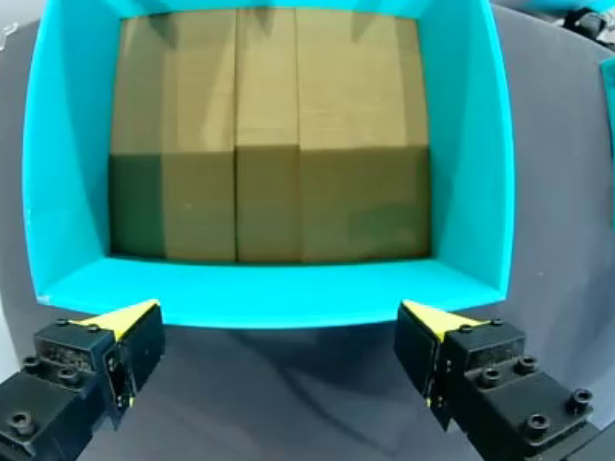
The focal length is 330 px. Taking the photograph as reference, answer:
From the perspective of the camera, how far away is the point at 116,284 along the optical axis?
0.24 m

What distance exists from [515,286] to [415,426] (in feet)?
0.80

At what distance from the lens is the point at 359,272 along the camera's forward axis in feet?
1.03

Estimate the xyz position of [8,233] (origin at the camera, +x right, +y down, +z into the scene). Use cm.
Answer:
(-40.5, 2.4, 30.7)

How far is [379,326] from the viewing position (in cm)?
36.7

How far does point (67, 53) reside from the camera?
0.650 ft

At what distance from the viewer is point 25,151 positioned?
17.3cm

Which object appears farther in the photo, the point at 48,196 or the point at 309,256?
the point at 309,256

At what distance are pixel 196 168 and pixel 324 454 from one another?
16.63 inches

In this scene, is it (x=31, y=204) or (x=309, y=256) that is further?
(x=309, y=256)

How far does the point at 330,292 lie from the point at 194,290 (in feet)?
0.36

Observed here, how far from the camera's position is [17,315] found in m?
0.33

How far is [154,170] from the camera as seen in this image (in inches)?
12.32

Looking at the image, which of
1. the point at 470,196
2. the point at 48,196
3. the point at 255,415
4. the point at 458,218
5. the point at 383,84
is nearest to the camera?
the point at 48,196

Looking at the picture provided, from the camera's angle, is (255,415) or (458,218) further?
(255,415)

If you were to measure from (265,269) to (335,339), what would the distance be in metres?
0.12

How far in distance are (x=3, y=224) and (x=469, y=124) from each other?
571 mm

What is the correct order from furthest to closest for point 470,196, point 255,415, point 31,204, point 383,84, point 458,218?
point 255,415 > point 383,84 > point 458,218 > point 470,196 > point 31,204

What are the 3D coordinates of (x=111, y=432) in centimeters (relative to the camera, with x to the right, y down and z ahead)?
(-28.4, 32.6, 36.3)

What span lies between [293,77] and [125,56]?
0.650 feet

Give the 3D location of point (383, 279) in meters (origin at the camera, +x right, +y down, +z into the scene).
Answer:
(0.067, 0.045, 0.284)

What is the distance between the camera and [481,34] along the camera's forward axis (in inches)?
8.01

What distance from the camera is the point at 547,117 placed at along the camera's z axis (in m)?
0.35
